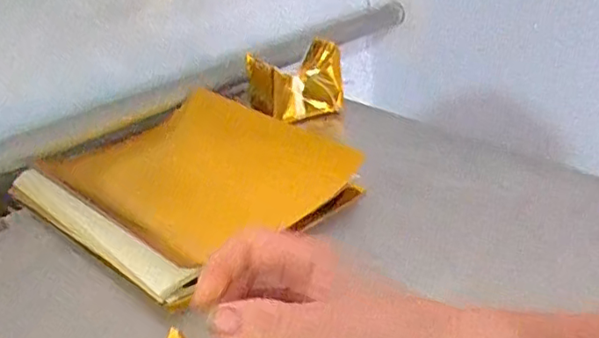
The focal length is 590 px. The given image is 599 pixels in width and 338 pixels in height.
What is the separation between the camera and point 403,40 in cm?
93.0

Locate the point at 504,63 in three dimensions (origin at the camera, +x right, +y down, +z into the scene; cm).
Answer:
(28.8, -14.7, 83.2)

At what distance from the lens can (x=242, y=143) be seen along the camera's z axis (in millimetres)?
613

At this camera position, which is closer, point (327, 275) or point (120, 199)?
point (327, 275)

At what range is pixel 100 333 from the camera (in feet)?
1.38

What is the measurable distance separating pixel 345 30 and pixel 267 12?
0.18m

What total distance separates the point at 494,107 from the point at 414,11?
261 mm

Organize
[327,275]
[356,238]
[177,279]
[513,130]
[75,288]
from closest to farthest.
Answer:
[327,275] < [177,279] < [75,288] < [356,238] < [513,130]

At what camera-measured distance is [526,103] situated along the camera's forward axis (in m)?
0.91

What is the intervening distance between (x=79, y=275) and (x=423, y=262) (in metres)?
0.30

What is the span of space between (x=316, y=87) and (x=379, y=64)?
0.40 m

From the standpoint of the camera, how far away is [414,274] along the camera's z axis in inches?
21.92

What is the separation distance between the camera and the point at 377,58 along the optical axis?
40.31 inches

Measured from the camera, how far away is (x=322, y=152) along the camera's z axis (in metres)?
0.55

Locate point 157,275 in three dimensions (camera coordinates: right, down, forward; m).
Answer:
(-0.102, 0.077, 0.427)

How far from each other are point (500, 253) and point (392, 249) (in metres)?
0.10

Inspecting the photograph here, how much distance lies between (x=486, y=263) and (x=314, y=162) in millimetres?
184

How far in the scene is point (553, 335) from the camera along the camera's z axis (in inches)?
11.68

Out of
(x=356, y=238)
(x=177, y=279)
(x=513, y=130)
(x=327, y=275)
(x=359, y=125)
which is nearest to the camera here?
(x=327, y=275)

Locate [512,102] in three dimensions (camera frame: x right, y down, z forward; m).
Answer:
(0.337, -0.105, 0.940)

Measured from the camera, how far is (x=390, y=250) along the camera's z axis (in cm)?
55.6

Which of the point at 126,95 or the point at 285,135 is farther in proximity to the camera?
the point at 126,95

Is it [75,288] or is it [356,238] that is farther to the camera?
[356,238]
